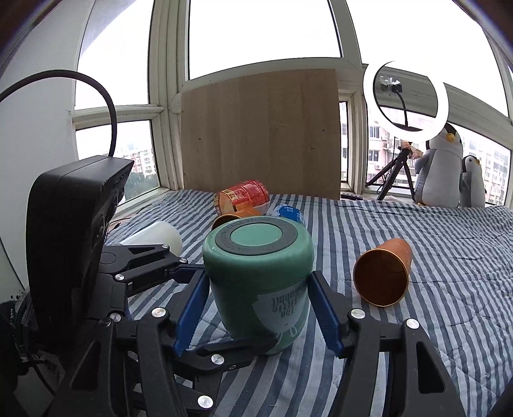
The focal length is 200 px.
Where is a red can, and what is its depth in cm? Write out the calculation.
Pixel: (248, 194)
Edges: (214, 197), (269, 196)
Span in the image = √((269 − 214)² + (197 − 196)²) = 55 px
Physical span ≈ 11.9 cm
Depth = focal length × physical span / span in the image = 200 × 11.9 / 55 = 43.3 cm
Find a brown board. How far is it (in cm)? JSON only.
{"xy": [269, 128], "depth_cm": 54.5}
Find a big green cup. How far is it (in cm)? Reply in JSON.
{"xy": [259, 261], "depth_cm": 10.4}
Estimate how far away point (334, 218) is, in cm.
41.3
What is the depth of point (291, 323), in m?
0.13
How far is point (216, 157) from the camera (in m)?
0.63
